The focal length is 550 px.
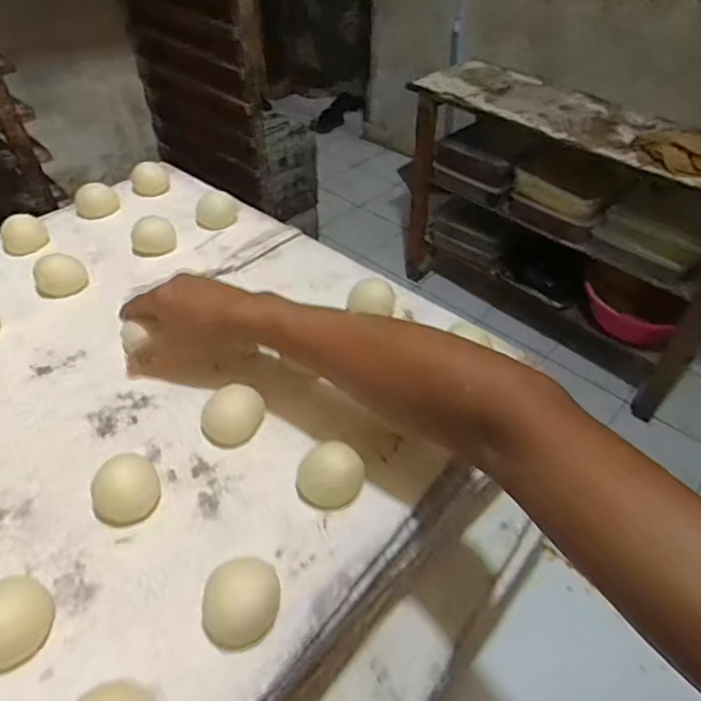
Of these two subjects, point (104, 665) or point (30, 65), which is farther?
point (30, 65)

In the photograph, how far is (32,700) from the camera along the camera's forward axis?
339 millimetres

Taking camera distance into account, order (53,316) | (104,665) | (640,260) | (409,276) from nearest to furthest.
1. (104,665)
2. (53,316)
3. (640,260)
4. (409,276)

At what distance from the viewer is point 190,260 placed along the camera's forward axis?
61.6cm

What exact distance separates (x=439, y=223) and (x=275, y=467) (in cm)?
175.0

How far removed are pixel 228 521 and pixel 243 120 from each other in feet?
4.72

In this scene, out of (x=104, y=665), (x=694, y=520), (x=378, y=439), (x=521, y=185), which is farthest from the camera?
(x=521, y=185)

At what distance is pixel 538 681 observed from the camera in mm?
542

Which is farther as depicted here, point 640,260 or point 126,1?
point 126,1

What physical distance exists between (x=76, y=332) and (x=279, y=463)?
9.93 inches

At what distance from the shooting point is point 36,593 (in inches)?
14.39

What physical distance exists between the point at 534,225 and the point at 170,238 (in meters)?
1.36

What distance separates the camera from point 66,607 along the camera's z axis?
1.213 feet

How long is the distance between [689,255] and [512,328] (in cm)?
82.8

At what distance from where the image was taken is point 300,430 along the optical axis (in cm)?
46.8

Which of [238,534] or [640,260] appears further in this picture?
[640,260]

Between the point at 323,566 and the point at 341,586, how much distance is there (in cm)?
1.7

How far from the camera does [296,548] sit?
39.6 cm

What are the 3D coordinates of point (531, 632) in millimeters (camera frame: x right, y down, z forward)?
(175, 268, 541)

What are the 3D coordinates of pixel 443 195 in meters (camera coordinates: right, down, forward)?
(0.341, -0.564, 1.949)

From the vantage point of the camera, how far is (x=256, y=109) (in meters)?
1.52

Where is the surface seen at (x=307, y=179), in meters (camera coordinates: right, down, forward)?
(-0.150, -0.619, 1.965)

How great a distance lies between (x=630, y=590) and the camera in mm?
259
